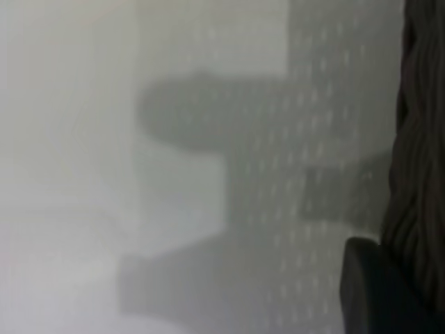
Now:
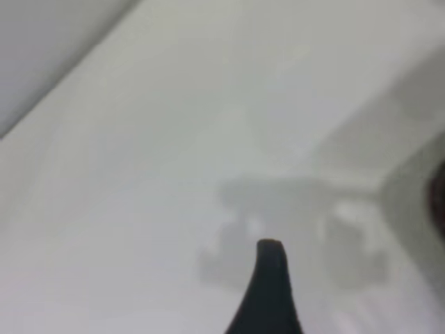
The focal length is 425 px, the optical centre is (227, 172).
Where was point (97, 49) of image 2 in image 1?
out of view
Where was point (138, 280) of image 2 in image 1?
[26, 184]
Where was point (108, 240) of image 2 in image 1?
out of view
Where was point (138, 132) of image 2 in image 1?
out of view
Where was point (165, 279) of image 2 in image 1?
[84, 198]
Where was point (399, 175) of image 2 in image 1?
out of view
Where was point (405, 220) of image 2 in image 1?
out of view
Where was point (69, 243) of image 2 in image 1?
out of view
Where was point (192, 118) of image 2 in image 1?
out of view
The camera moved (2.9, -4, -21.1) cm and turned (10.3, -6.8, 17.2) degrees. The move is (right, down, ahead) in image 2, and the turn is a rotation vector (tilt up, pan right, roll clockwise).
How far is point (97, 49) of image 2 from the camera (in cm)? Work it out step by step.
In image 1: out of view, so can't triangulate
Depth by eye: about 43.0 cm
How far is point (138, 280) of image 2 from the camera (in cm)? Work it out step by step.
In image 1: (26, 184)
Lens distortion: small
Without the rotation = (26, 184) rotated by (-10.3, 6.8, -17.2) degrees = (102, 310)
Shift in x = 102 - 138 = -36 px
Pixels from centre = 102 - 227 = -125 px
Depth = (focal length * move right - pixels from centre * move ahead) / shift = (425 * 2.9 - (-125) * (-21.1)) / (-36) = (1232.5 - 2637.5) / (-36) = -1405 / (-36) = 39.0 cm
